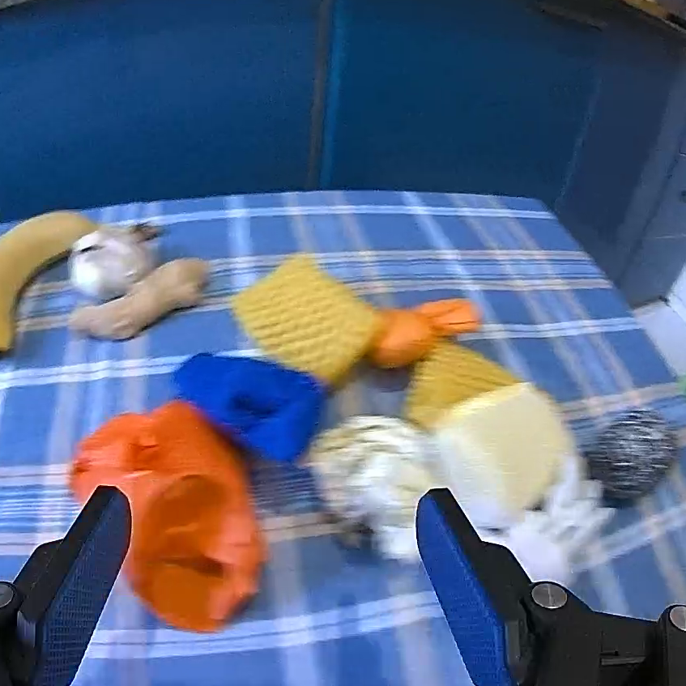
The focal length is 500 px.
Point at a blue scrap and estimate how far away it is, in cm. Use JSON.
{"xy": [256, 400], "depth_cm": 19.6}
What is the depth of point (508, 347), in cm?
29.2
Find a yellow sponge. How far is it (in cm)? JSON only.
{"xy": [508, 442], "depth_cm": 17.9}
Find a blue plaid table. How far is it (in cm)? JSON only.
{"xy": [289, 683], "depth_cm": 16.7}
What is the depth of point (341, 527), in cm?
21.5
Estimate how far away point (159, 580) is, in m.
0.17
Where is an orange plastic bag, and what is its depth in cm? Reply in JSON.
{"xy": [184, 514], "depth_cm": 17.3}
